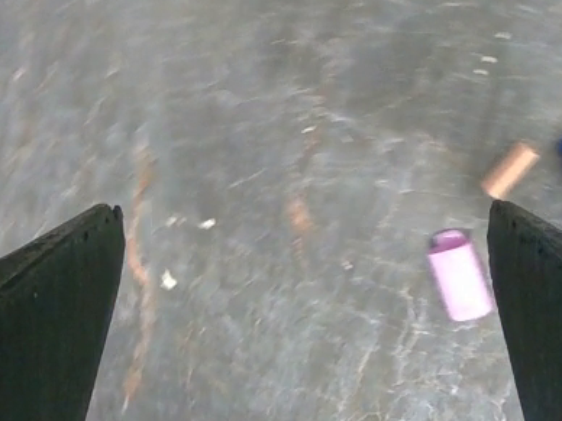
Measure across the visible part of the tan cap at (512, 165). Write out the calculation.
Real span ≈ 3.2 cm
Opposite edges: (488, 194), (530, 146)
Span in the image = sqrt((530 - 488)^2 + (194 - 146)^2) = 64 px
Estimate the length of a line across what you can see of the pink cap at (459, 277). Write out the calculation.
Real span ≈ 4.7 cm
Opposite edges: (444, 231), (473, 318)
Span in the image = sqrt((473 - 444)^2 + (318 - 231)^2) = 92 px
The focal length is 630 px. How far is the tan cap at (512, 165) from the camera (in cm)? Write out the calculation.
Distance = focal length * real span / span in the image = 630 * 3.2 / 64 = 31.5 cm
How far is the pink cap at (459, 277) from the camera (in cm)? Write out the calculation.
Distance = focal length * real span / span in the image = 630 * 4.7 / 92 = 32.2 cm
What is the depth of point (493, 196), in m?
0.32
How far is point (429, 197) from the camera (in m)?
0.34
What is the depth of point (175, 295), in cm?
38.5
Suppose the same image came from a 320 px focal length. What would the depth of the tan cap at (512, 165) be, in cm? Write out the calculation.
Distance = focal length * real span / span in the image = 320 * 3.2 / 64 = 16.0 cm
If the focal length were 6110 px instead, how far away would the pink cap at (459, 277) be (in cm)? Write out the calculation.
Distance = focal length * real span / span in the image = 6110 * 4.7 / 92 = 312.1 cm
